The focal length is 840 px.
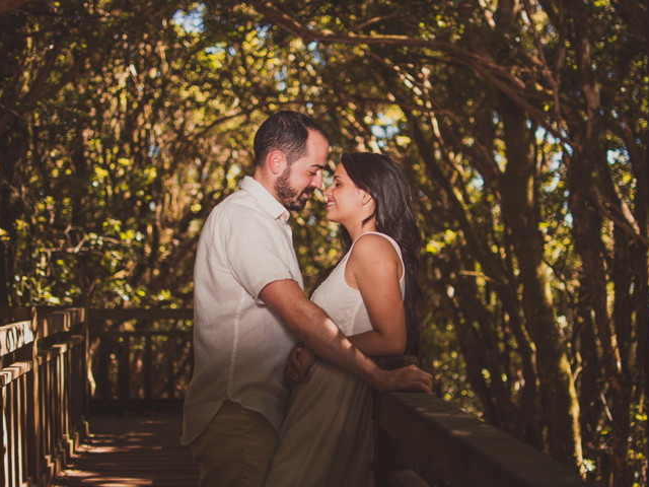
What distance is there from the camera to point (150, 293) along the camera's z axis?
11345 mm

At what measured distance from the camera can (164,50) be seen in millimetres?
12040

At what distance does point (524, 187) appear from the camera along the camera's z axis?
8.31m

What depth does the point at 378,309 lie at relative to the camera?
99.1 inches

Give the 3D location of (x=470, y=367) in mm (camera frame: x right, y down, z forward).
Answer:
(1964, 1676, 11262)

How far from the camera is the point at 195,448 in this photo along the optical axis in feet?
8.61

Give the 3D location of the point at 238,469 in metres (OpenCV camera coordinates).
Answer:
(-0.26, 0.68, 2.53)

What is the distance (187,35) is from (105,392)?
166 inches

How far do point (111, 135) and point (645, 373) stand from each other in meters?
7.39

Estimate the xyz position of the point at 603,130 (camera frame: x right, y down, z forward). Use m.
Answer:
(2.49, -1.01, 7.43)

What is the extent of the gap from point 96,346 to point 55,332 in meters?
8.21

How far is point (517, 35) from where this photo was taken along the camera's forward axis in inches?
328

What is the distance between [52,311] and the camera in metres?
7.02

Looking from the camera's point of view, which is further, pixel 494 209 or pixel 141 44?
pixel 494 209

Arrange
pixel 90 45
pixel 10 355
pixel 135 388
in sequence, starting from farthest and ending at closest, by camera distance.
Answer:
pixel 135 388, pixel 90 45, pixel 10 355

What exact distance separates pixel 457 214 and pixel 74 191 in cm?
481

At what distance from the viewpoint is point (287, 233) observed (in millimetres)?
2669

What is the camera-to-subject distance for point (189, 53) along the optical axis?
34.4ft

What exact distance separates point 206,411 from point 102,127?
9.54m

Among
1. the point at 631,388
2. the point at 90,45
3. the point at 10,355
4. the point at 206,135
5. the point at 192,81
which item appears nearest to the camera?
the point at 10,355

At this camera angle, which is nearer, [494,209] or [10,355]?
[10,355]

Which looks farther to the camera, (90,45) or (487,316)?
(487,316)

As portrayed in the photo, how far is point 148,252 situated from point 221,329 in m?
9.92
